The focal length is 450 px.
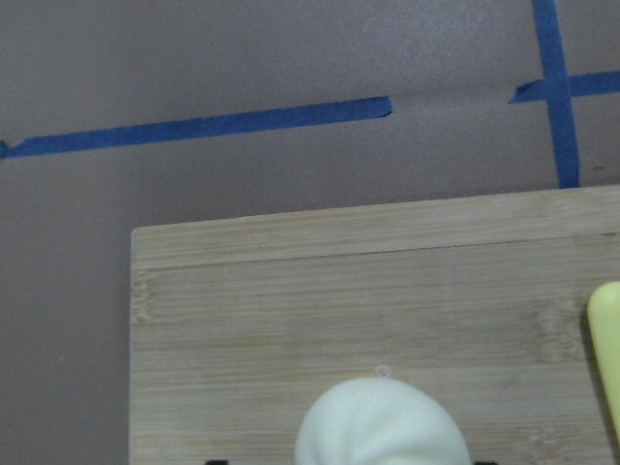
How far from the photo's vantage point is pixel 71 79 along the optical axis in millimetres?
229

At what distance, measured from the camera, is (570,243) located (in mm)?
171

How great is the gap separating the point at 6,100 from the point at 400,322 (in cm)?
22.7

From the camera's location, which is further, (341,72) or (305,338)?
(341,72)

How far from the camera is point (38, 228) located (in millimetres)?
219

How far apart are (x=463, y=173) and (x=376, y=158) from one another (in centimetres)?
3.8

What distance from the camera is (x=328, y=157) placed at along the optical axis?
204mm

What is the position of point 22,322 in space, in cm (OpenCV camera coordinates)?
(-13.7, 4.3, 21.2)

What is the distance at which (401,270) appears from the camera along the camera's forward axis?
0.179 metres

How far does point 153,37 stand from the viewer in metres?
0.226

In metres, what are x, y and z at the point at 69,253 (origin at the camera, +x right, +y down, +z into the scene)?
(-0.116, 0.011, 0.214)

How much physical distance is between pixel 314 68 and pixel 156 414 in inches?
6.59

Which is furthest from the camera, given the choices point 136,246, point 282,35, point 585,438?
point 282,35

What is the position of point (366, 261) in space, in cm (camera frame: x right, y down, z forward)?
(2.2, 1.2, 18.1)

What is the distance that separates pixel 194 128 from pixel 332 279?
0.330 ft

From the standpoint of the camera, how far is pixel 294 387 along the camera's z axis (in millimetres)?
177

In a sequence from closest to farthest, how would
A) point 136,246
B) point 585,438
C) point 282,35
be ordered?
point 585,438
point 136,246
point 282,35

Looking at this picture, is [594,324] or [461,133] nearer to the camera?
[594,324]

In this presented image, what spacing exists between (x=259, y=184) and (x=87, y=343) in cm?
10.8

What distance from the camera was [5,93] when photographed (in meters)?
0.233

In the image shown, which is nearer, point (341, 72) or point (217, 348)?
point (217, 348)

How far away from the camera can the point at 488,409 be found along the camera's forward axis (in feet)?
0.544
